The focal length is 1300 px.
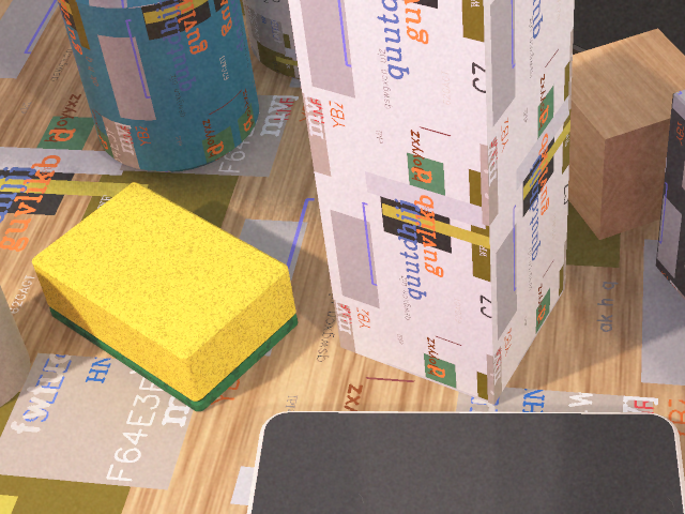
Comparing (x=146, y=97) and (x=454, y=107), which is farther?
(x=146, y=97)

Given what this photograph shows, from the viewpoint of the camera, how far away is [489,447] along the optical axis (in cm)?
49.0

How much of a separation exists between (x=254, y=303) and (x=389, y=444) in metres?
0.080

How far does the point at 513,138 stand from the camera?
44.0cm

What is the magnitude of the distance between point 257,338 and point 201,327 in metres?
0.032

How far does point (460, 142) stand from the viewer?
16.75 inches

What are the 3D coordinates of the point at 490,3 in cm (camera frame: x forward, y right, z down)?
(38.7, 4.4, -7.6)

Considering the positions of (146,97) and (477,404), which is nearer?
(477,404)

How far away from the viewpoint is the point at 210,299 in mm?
521

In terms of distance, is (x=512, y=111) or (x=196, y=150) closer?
(x=512, y=111)

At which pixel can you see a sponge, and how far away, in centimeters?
(168, 293), 52.6 centimeters

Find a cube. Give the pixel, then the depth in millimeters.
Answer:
(623,129), 537 millimeters

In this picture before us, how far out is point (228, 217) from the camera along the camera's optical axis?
23.97 inches

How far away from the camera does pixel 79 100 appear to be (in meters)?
0.686

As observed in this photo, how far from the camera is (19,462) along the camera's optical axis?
51.8 cm

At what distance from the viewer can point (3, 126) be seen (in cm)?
67.6

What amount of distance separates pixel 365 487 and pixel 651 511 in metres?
0.104

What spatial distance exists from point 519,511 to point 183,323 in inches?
5.89

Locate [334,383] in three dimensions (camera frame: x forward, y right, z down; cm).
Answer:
(53.1, -0.3, 5.2)
